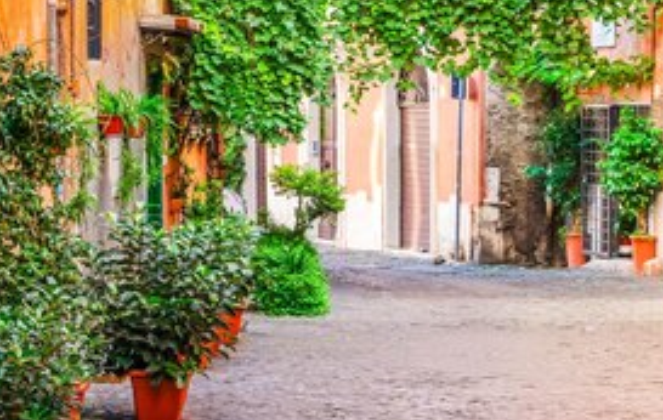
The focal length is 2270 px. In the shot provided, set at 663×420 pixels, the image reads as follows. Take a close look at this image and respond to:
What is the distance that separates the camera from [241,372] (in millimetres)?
17189

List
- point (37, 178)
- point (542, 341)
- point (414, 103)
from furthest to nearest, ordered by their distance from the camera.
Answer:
point (414, 103), point (542, 341), point (37, 178)

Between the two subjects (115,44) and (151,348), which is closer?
(151,348)

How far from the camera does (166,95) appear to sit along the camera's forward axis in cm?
2280

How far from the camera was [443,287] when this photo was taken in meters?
28.3

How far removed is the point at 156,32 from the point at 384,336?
366cm

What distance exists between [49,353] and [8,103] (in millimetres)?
3000

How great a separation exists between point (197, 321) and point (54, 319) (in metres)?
3.37

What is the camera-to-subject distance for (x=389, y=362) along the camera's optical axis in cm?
1832

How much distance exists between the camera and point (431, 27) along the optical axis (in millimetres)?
32605

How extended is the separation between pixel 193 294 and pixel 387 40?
19.2 metres

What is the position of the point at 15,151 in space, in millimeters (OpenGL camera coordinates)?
(-1706, 314, -12331)

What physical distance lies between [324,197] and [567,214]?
1051 centimetres

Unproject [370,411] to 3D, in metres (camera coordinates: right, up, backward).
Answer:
(0.26, -1.34, -15.03)

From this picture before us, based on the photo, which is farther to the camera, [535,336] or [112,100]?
[535,336]

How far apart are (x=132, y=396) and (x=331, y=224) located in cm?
2637

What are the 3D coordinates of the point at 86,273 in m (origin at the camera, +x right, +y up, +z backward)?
(-1.58, -0.41, -14.67)

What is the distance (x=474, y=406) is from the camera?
15334mm

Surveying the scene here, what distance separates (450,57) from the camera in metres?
33.2

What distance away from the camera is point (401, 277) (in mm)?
30521

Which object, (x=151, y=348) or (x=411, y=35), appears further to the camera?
(x=411, y=35)

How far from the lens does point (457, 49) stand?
32.8 m

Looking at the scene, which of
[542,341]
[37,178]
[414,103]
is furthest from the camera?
[414,103]
